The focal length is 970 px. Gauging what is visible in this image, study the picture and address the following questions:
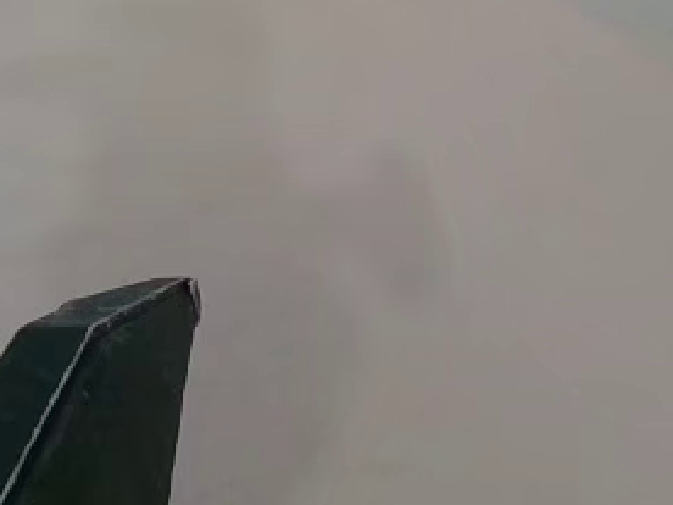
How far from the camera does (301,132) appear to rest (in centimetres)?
31.1

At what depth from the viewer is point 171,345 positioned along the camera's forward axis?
0.099 meters

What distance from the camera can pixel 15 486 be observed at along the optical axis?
0.211 feet

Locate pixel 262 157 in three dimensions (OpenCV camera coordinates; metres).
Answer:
(-0.023, -0.030, 0.303)

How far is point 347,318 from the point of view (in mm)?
270

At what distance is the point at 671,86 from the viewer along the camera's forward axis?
34.3 centimetres

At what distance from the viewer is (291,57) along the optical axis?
0.331 meters

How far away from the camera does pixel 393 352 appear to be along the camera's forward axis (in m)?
0.265

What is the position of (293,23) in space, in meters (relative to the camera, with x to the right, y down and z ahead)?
(-0.015, -0.082, 0.341)

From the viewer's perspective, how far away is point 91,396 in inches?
2.90

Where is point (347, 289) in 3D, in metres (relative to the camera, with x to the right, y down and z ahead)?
(0.004, 0.010, 0.277)

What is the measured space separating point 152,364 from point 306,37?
0.857ft

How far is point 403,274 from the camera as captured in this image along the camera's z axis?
281mm
